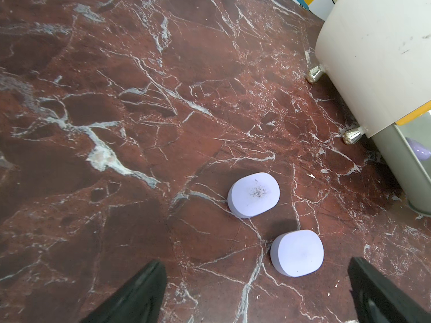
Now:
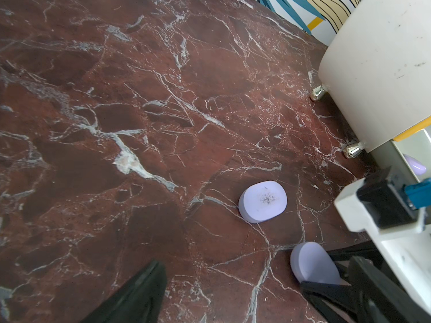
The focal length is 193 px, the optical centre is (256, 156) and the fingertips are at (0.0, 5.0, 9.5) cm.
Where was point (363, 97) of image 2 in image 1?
[363, 77]
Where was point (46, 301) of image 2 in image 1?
[15, 313]
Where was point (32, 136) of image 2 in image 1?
out of view
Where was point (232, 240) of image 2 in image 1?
[221, 237]
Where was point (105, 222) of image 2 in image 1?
[80, 225]
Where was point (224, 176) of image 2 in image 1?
[212, 168]
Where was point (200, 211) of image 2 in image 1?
[186, 207]
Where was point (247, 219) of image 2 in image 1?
[237, 215]
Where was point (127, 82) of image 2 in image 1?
[100, 68]
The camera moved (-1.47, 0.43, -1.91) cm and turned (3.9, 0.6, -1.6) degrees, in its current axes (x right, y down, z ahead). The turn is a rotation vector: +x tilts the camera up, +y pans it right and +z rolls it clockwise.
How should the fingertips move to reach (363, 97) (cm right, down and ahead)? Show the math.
Same point in image 1: (363, 77)
Lens distortion: small
Without the rotation = (363, 77) rotated by (-3.9, -0.6, 1.6) degrees = (360, 95)
Shift in x = 360 - 363 = -3 px, too small to triangulate
Depth ≈ 27.5 cm
Right of the camera ≈ 15.2 cm
Down from the camera ≈ -7.9 cm
Offset = (right, down, depth) - fingertips = (15.2, -7.9, 27.5) - (0.0, 5.0, 9.5) = (15.2, -12.9, 18.0) cm
Is that point where the fingertips would close? no
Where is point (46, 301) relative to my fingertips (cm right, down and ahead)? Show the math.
Same point in image 1: (15, 313)
Lens distortion: small
Without the rotation = (15, 313) rotated by (-3.9, -0.6, 1.6) degrees = (-10, 331)
Shift in x = -10 - 46 = -56 px
Pixels from centre = -10 - 256 = -266 px
Depth = (focal length · move right - pixels from centre · move ahead) / shift = (193 · (-1.47) - (-266) · (-1.91)) / (-56) = (-283.71 - 508.06) / (-56) = -791.77 / (-56) = 14.1 cm
Right of the camera ≈ -15.4 cm
Down from the camera ≈ 10.0 cm
Offset = (right, down, depth) - fingertips = (-15.4, 10.0, 14.1) - (0.0, 5.0, 9.5) = (-15.4, 5.0, 4.6) cm
Is that point where the fingertips would close? no
